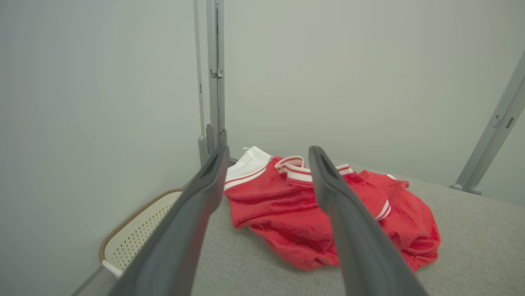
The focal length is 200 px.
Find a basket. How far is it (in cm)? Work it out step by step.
Position in the image: (123, 243)
Edge pixels: (105, 267), (157, 197)
Apparent span = √((157 − 105)² + (267 − 197)²) = 87 px
True span ≈ 23.3 cm
Distance = focal length × true span / apparent span = 200 × 23.3 / 87 = 53.6 cm
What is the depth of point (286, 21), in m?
0.709
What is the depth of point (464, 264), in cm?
26.5
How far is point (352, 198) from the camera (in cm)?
7.4
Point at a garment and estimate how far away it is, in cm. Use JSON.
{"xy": [268, 187], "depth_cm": 30.4}
